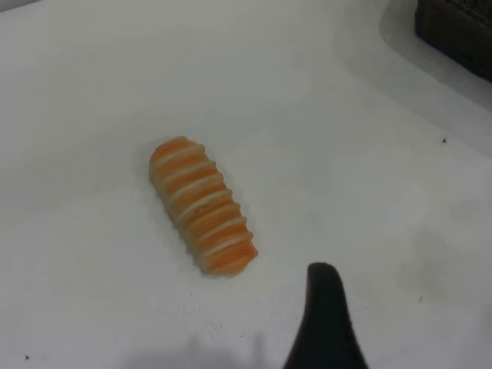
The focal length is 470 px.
how far away is the basket from the camera in this shot
Use inches. Roughly is fine. Just the number.
21
Would you say the bread is wider than 1 inch? True or false?
True.
how long the bread in real life
Use inches. Roughly is fine. Just the number.
6
Quick one: depth of the bread, in inches? Roughly is fine. Just the number.
17
